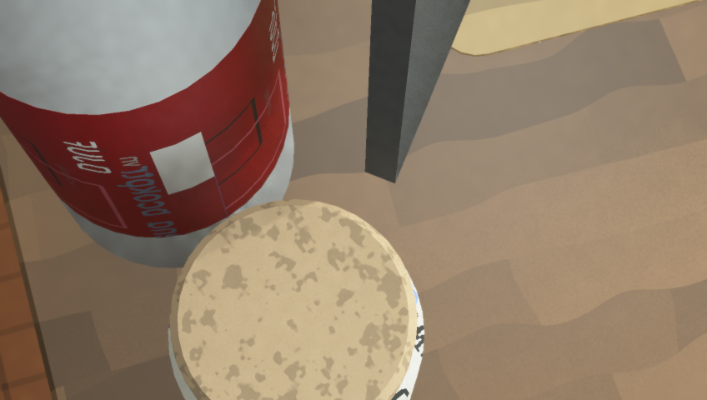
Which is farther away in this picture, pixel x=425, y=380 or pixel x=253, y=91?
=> pixel x=425, y=380
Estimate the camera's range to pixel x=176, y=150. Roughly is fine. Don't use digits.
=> fourteen inches
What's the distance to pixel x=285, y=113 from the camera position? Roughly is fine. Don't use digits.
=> sixteen inches
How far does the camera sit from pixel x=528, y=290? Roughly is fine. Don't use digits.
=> eighteen inches
